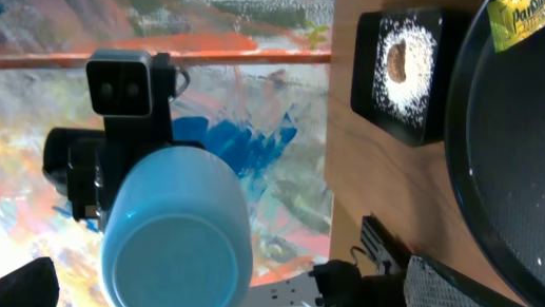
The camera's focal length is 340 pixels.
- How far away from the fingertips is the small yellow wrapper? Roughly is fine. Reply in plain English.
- 16 inches in a straight line.
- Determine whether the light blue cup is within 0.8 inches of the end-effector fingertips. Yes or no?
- no
